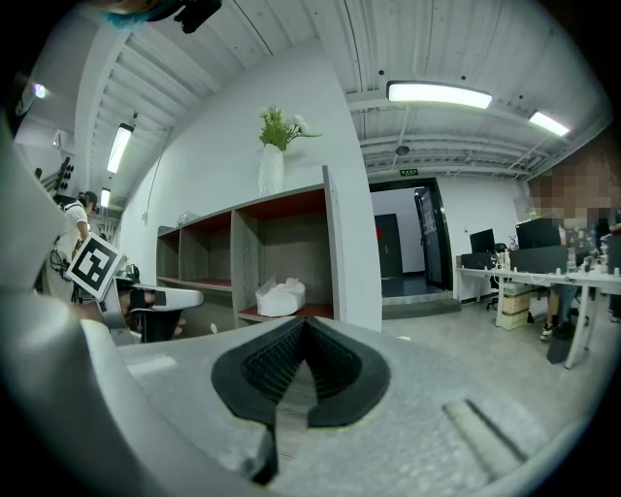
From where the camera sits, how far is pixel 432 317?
186.1cm

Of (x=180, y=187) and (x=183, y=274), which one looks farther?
(x=180, y=187)

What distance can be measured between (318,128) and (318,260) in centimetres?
46.8

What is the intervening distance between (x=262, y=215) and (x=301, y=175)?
0.181m

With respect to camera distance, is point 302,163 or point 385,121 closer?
point 302,163

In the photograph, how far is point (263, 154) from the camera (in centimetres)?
37.8

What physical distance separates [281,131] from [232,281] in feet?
1.447

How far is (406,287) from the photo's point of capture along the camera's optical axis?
266.7 centimetres

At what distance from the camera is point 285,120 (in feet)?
1.179

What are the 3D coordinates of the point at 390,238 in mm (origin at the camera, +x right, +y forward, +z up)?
(1954, 3294, 203)

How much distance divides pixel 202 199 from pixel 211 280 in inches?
15.80

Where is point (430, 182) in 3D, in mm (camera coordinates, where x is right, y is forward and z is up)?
(2636, 2533, 1396)

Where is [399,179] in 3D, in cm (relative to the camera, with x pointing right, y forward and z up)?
(194.2, 274.1, 147.1)

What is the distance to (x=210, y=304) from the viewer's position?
0.539 meters

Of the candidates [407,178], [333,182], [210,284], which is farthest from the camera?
[407,178]

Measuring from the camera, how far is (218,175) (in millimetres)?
582

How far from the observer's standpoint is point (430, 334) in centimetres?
147.2

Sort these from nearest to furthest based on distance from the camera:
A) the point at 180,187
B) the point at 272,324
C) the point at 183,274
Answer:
the point at 272,324, the point at 183,274, the point at 180,187

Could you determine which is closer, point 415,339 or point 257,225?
point 257,225

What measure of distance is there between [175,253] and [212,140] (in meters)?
0.682

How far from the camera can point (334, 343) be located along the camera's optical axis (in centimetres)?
7.6

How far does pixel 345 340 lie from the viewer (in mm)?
74

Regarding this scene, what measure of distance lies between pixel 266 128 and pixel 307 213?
292mm
